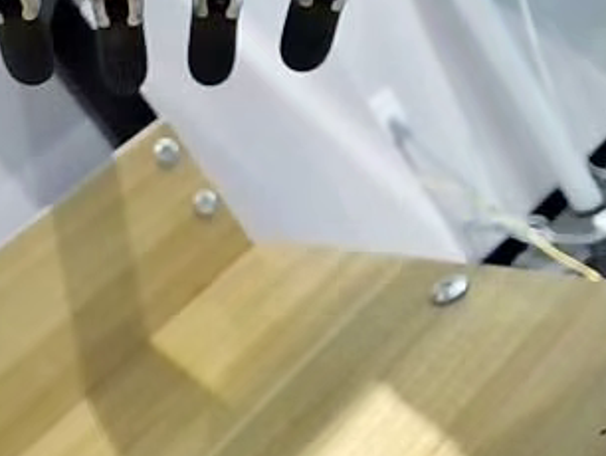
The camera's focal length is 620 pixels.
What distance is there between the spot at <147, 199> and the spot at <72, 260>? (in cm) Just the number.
5.7
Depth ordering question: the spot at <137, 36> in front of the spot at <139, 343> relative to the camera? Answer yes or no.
Yes
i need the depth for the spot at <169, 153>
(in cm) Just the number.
36.5
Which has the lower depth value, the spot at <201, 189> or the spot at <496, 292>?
spot at <496, 292>
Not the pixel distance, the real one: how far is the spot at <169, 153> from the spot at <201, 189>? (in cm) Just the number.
3.0
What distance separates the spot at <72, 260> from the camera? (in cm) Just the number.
33.0
